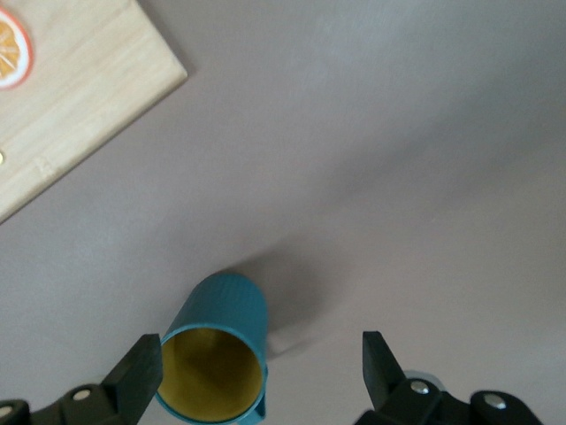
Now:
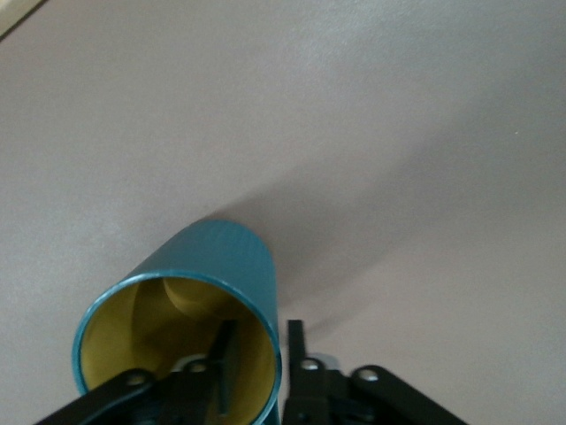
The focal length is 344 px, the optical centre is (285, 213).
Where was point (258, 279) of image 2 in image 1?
[253, 325]
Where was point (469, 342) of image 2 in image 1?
[403, 357]
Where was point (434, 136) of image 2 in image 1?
[375, 218]
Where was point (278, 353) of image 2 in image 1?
[263, 372]
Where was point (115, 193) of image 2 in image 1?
[155, 256]
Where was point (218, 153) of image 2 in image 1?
[226, 230]
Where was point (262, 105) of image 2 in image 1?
[256, 199]
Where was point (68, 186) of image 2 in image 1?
[122, 251]
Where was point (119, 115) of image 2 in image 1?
[159, 205]
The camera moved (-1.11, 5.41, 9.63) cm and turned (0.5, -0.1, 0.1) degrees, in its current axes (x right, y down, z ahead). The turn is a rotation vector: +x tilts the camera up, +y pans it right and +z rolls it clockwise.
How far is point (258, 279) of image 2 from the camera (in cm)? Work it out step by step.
Match in image 1: (253, 325)
Lens distortion: small
Corrected for the turn = (253, 325) rotated by (-0.5, 0.1, -0.1) degrees = (254, 328)
Disparity in y = 328 - 279 = 49 px
Pixels from centre = 328 - 213 = 115 px
Depth = (focal length × move down - pixels from centre × move ahead) / disparity = (344 × 5.41 - 115 × 9.63) / 49 = (1861.04 - 1107.45) / 49 = 753.59 / 49 = 15.4 cm
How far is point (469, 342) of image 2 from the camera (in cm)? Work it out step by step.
Match in image 1: (403, 357)
Lens distortion: small
Corrected for the turn = (403, 357) rotated by (-0.5, 0.1, -0.1) degrees = (404, 360)
Disparity in x = 404 - 469 = -65 px
Pixels from centre = 404 - 285 = 119 px
Depth = (focal length × move right - pixels from centre × move ahead) / disparity = (344 × (-1.11) - 119 × 9.63) / (-65) = (-381.84 - 1145.97) / (-65) = -1527.81 / (-65) = 23.5 cm
